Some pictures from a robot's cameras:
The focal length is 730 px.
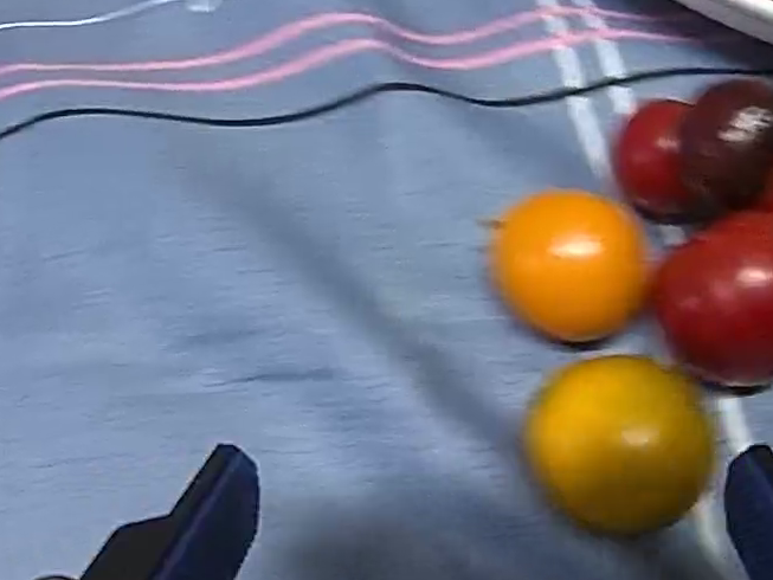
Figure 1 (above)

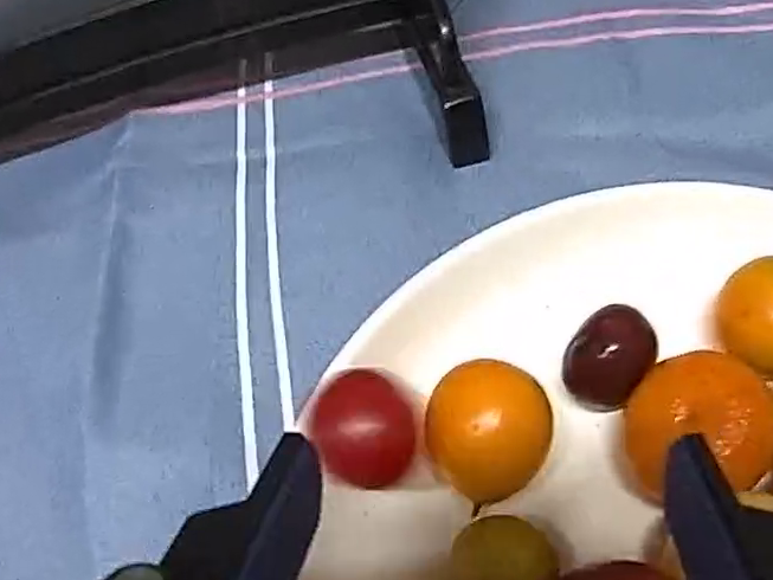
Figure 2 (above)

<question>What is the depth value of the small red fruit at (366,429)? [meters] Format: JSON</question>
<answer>{"value_m": 0.179}</answer>
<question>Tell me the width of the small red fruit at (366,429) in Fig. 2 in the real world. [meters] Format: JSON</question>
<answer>{"value_m": 0.029}</answer>
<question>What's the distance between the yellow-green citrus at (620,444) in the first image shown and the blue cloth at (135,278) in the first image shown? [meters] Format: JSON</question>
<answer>{"value_m": 0.141}</answer>
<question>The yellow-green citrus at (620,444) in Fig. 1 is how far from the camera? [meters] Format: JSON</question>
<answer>{"value_m": 0.141}</answer>
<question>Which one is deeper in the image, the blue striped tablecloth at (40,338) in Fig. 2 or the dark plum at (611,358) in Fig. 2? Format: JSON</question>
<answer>{"value": "blue striped tablecloth"}</answer>
